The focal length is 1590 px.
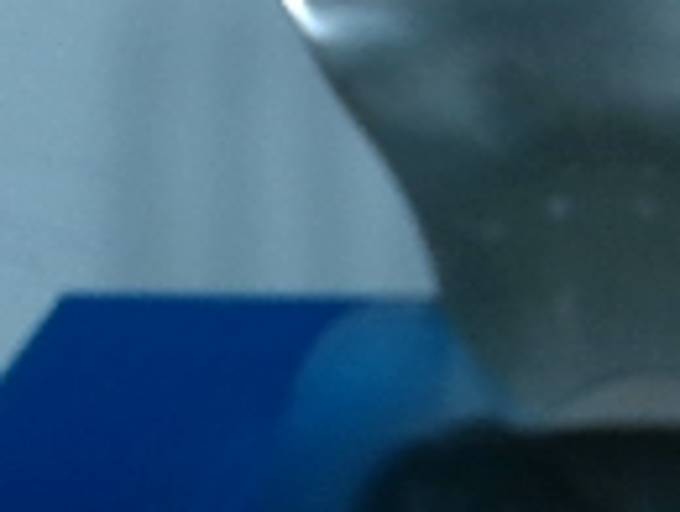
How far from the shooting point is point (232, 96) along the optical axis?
0.22 m

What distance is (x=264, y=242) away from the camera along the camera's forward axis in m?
0.20

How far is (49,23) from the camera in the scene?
22.8 centimetres

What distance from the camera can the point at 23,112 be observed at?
219 millimetres

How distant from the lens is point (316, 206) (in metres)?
0.20

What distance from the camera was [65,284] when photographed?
202 mm

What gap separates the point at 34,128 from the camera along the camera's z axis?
217 millimetres

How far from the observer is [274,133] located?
21.2 centimetres

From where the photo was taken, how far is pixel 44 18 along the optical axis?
0.23 meters
